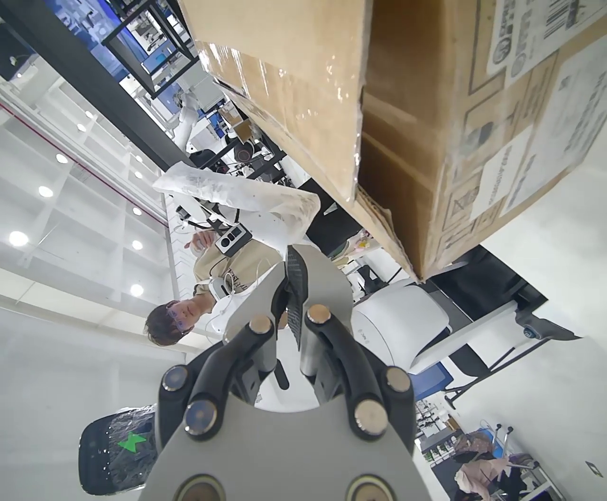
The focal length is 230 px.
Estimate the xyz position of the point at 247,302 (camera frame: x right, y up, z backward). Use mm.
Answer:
(-20, -23, -95)

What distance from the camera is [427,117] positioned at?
72mm

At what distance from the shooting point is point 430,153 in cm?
8.1

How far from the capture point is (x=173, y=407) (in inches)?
2.42

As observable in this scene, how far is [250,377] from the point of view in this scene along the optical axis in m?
0.076

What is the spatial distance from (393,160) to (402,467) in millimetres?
108

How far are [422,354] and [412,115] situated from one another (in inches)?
22.17

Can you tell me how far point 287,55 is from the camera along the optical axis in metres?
0.080

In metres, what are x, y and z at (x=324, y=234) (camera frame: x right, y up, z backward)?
(0.128, 0.060, -1.060)

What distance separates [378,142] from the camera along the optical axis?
0.346 ft

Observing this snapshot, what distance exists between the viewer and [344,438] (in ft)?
0.169

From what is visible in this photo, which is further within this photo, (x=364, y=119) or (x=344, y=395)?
(x=364, y=119)

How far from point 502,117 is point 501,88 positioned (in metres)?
0.015

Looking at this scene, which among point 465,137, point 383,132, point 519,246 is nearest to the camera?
point 465,137

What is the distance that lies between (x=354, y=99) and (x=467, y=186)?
0.251 feet

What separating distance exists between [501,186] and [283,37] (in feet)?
0.416

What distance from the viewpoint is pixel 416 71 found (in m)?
0.064

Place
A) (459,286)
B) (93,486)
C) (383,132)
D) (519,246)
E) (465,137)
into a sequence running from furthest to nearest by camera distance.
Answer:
1. (459,286)
2. (93,486)
3. (519,246)
4. (383,132)
5. (465,137)

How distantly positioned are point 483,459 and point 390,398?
12.028 feet

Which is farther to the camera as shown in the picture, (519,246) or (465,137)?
(519,246)

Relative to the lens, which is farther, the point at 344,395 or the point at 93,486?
the point at 93,486

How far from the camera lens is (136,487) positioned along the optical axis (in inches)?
15.62

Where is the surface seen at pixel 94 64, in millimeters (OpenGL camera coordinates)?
(-591, 540, -602)
